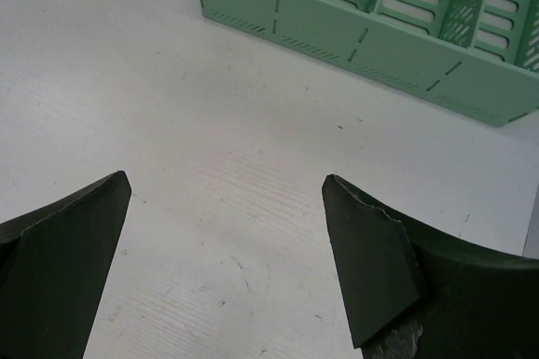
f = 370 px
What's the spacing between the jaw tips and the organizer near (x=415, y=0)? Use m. 0.352
